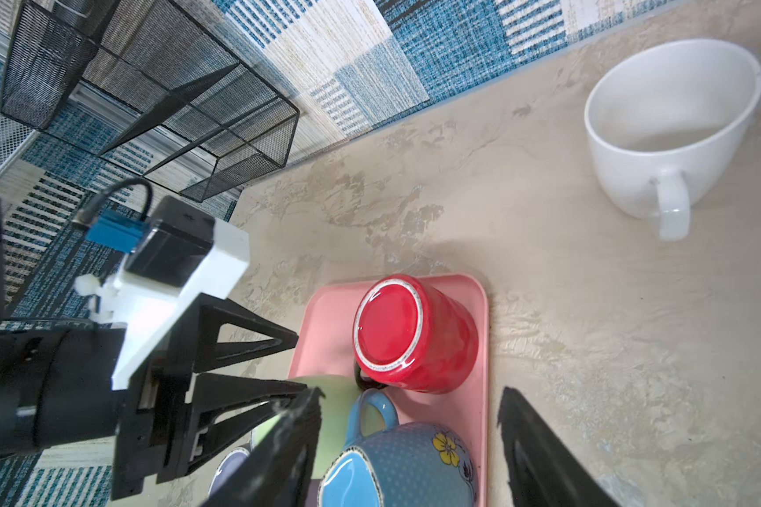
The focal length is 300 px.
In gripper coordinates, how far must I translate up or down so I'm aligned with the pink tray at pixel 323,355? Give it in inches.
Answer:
Down 8.3 inches
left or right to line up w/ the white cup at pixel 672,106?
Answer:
Right
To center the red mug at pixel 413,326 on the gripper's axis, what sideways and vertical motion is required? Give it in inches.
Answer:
Right 0.2 inches and down 2.8 inches
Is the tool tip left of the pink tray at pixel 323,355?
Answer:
No
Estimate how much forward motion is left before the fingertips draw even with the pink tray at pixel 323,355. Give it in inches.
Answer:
Roughly 8.6 inches
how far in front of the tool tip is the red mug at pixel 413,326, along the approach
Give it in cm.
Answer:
Roughly 11.4 centimeters
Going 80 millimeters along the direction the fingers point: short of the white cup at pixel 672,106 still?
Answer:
Yes
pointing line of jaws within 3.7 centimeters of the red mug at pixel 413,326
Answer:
No
